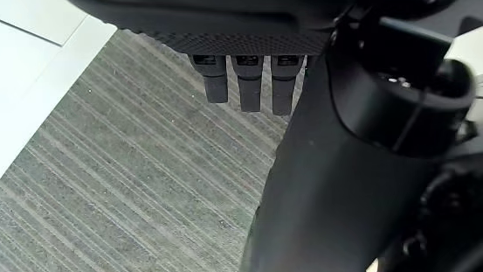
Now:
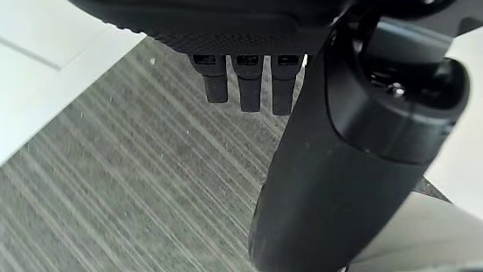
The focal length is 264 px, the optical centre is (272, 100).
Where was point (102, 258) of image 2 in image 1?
[133, 217]
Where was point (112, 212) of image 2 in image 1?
[135, 176]
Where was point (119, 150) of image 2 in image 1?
[131, 120]
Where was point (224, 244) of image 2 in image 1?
[242, 194]
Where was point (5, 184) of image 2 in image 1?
[30, 162]
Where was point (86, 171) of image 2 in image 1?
[104, 142]
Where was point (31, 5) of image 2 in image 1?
out of view
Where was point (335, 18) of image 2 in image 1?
on the gripper
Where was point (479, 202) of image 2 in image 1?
hidden
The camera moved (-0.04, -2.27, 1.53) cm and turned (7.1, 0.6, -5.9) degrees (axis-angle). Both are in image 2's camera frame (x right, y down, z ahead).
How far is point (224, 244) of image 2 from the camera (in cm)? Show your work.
Same point in image 1: (242, 194)
Lens distortion: small
Without the rotation = (242, 194) rotated by (-7.1, -0.6, 5.9) degrees = (226, 229)
Shift in y = 229 − 244 = -15 px
Pixels from centre = 229 − 100 = 129 px
Depth = (focal length × move down − pixels from centre × move ahead) ÷ shift = (264 × (-2.27) − 129 × 1.53) ÷ (-15) = (-599.28 − 197.37) ÷ (-15) = -796.65 ÷ (-15) = 53.1 cm
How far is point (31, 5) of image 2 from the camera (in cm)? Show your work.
Same point in image 1: out of view, so can't triangulate
Estimated depth ≈ 38.0 cm
